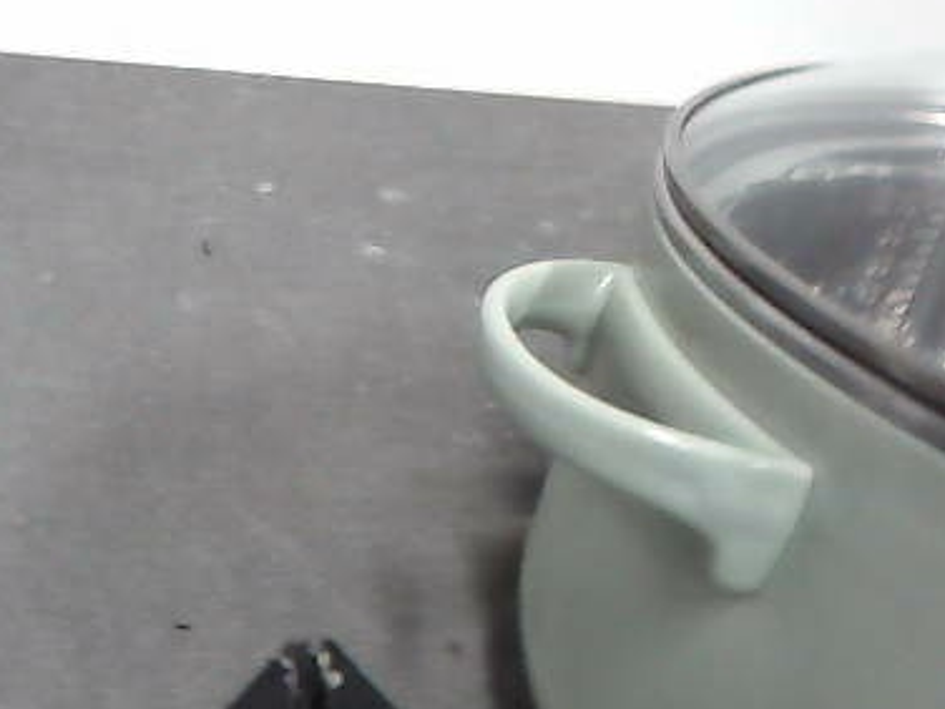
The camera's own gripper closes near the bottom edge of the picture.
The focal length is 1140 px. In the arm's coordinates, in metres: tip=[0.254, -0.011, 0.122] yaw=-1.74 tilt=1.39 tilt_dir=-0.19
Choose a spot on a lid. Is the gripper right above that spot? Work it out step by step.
Lid: pixel (923, 222)
Going straight down, the gripper lands: below the image
Offset right in the image: about 0.162 m
Offset up in the image: about 0.191 m
Image right, in the arm's axes = (cos(yaw), sin(yaw)) = (cos(-1.74), sin(-1.74)) = (-0.168, -0.986)
Image up, in the arm's axes = (-sin(yaw), cos(yaw)) = (0.986, -0.168)
Move = offset right * image right + offset up * image up = 0.162 * (-0.168, -0.986) + 0.191 * (0.986, -0.168) = (0.161, -0.192) m
New position = tip + move = (0.254, -0.011) + (0.161, -0.192) = (0.415, -0.203) m
Distance to move = sqrt(0.161^2 + (-0.192)^2) = 0.251 m
Lined up (within 0.02 m)? 0.251 >= 0.02, so no
